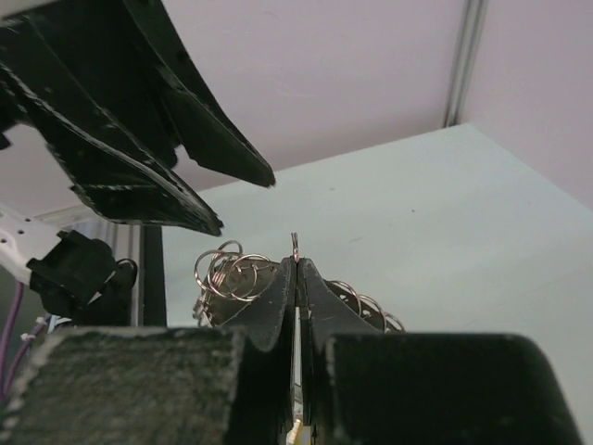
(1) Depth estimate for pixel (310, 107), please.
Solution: As far as I can tell, pixel (310, 107) is 72.9cm from the camera.
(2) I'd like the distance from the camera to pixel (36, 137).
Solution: The estimated depth of pixel (36, 137) from the camera is 61.9cm.
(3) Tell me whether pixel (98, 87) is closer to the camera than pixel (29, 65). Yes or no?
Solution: No
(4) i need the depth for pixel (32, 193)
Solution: The distance from the camera to pixel (32, 193) is 67.8cm.
